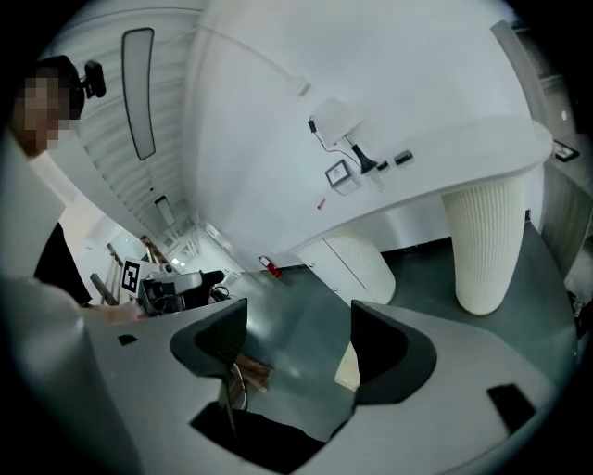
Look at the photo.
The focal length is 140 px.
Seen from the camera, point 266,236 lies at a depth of 1.90 metres.
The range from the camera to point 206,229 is 3.37 metres.
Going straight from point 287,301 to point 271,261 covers 1.14 metres.
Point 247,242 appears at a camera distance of 2.44 metres.
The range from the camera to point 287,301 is 1.69 metres.
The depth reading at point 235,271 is 4.72 metres.
